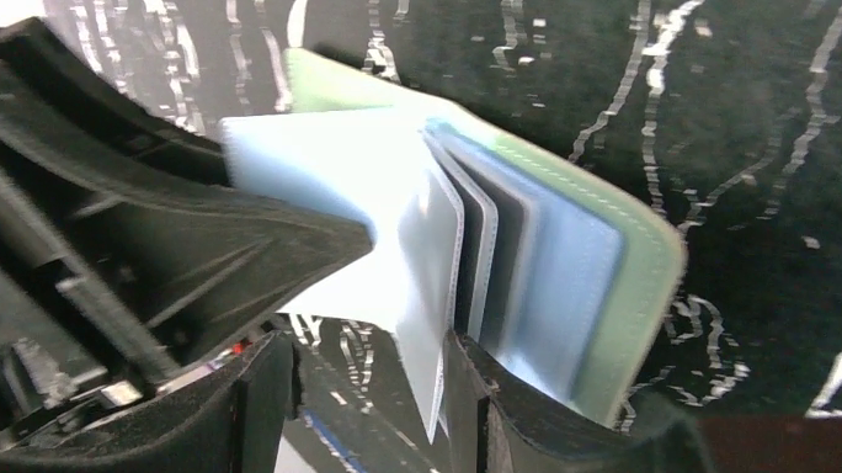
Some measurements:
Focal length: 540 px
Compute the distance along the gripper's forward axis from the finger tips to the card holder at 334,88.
9.3 centimetres
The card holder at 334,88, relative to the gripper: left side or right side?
left
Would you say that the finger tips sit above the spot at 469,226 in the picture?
no
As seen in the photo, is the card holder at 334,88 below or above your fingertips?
above
